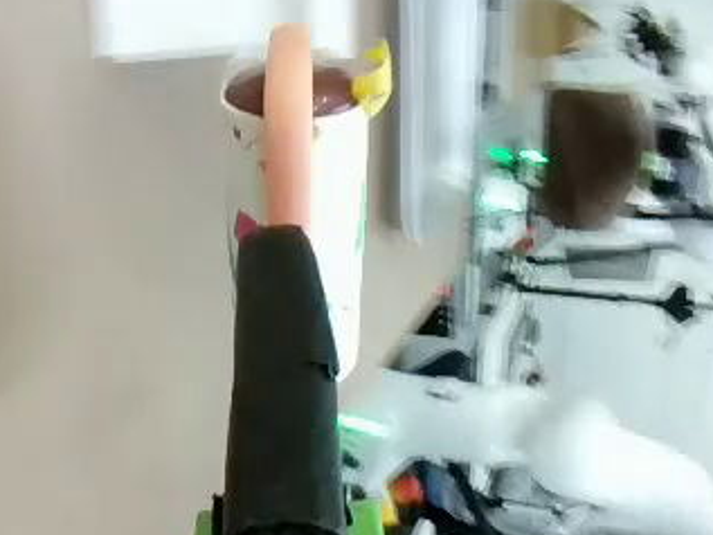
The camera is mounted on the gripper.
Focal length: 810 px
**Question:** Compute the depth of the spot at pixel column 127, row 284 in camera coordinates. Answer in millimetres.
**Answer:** Around 395 mm

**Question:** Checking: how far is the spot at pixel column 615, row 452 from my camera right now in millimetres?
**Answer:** Around 1022 mm

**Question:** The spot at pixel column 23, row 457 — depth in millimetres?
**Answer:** Around 328 mm

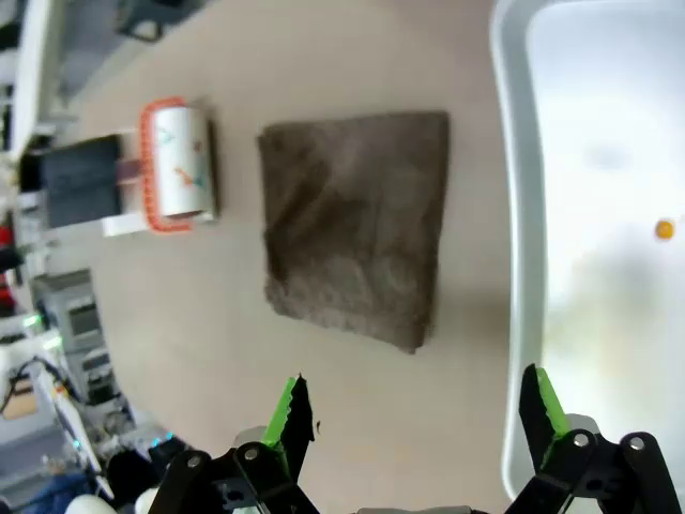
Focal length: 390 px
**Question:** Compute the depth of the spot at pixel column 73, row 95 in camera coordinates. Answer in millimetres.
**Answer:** Around 2679 mm

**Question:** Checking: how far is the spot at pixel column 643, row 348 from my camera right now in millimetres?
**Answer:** Around 176 mm

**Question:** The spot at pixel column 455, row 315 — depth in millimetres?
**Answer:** Around 249 mm

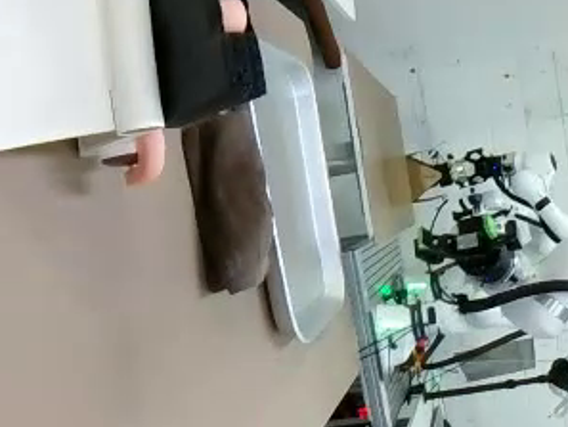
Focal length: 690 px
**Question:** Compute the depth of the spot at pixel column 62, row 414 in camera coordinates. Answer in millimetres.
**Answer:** Around 385 mm

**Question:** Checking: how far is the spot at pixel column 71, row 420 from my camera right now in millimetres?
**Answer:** Around 393 mm

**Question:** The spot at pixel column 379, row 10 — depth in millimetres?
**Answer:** Around 4330 mm

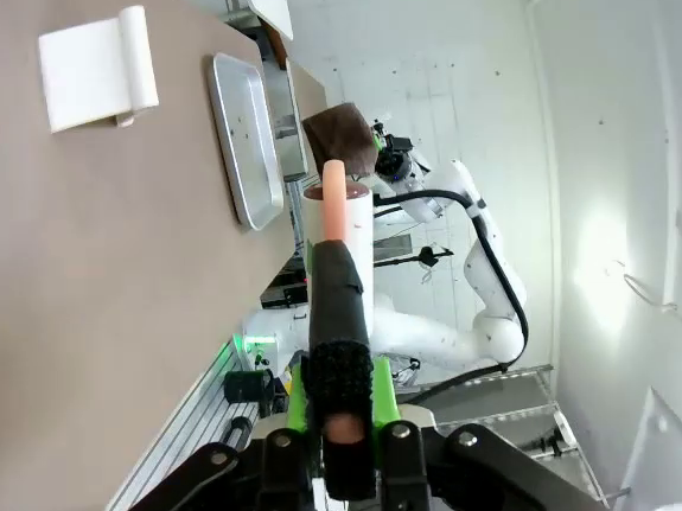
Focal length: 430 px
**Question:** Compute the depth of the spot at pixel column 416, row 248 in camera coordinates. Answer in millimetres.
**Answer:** Around 3341 mm

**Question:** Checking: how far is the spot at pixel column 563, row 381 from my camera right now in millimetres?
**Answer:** Around 4116 mm

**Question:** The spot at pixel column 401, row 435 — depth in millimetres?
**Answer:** Around 104 mm

